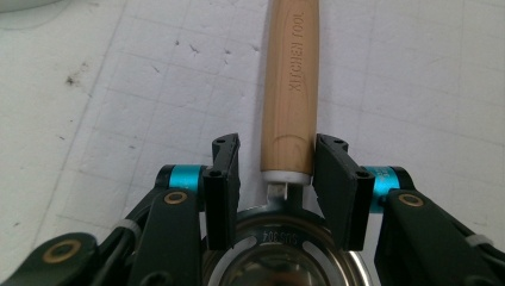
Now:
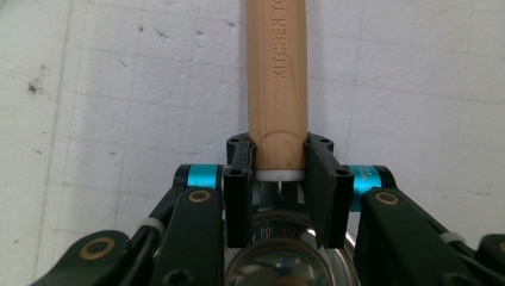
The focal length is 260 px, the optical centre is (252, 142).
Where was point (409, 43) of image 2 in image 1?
[408, 81]
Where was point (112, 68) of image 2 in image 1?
[146, 72]
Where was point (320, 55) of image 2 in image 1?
[332, 82]
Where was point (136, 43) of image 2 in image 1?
[171, 54]
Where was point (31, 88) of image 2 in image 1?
[69, 81]
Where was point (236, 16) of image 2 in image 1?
[261, 42]
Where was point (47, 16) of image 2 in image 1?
[97, 24]
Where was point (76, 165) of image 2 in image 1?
[95, 154]
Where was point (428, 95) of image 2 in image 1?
[426, 127]
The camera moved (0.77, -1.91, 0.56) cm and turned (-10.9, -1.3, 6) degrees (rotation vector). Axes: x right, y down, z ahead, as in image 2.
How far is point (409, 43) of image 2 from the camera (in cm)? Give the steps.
In image 1: (408, 81)
Lens distortion: small
Without the rotation = (408, 81) rotated by (10.9, 1.3, -6) degrees = (417, 6)
Shift in y = 6 - 43 = -37 px
Pixels from centre = 6 - 142 = -136 px
Depth = (focal length * move down - pixels from centre * move ahead) / shift = (260 * (-1.91) - (-136) * 0.56) / (-37) = (-496.6 - (-76.16)) / (-37) = -420.44 / (-37) = 11.4 cm
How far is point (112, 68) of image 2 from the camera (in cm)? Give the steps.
In image 1: (146, 72)
Lens distortion: small
Without the rotation = (146, 72) rotated by (10.9, 1.3, -6) degrees = (136, 29)
Shift in y = 29 - 68 = -39 px
Pixels from centre = 29 - 142 = -113 px
Depth = (focal length * move down - pixels from centre * move ahead) / shift = (260 * (-1.91) - (-113) * 0.56) / (-39) = (-496.6 - (-63.28)) / (-39) = -433.32 / (-39) = 11.1 cm
